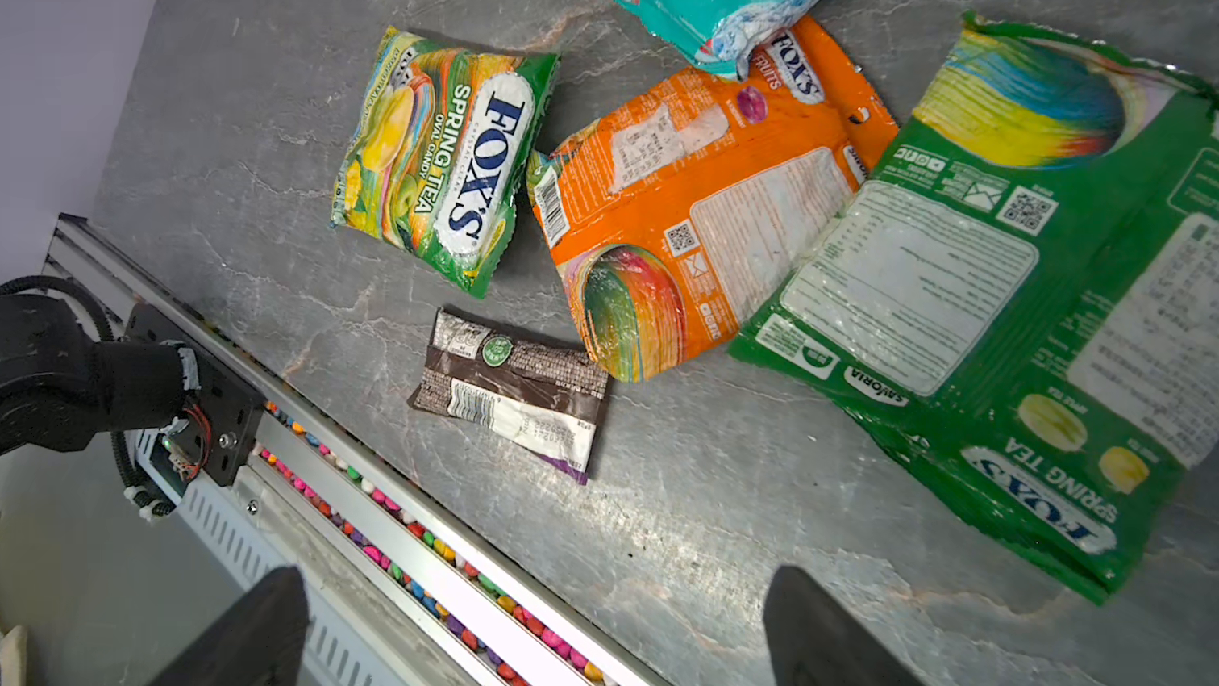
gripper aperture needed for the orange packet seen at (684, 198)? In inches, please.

4.1 inches wide.

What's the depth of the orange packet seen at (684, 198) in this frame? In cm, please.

It's 23.3 centimeters away.

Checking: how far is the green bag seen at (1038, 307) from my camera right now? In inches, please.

I'd estimate 6.8 inches.

